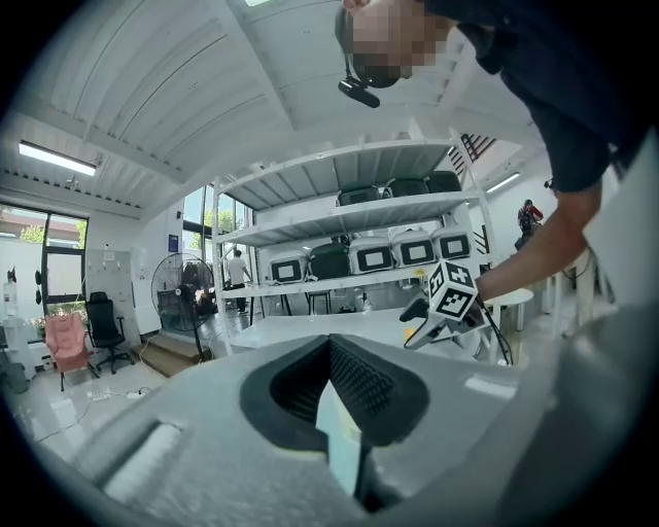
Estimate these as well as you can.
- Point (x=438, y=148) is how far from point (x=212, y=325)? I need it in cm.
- 454.1 centimetres.
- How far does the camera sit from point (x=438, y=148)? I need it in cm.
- 87.7 centimetres.
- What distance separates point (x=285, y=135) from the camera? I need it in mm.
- 1551 millimetres.
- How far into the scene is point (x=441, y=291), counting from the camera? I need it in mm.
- 216 millimetres.
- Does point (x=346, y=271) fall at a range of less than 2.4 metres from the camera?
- Yes.
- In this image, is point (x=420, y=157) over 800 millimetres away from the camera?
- Yes.
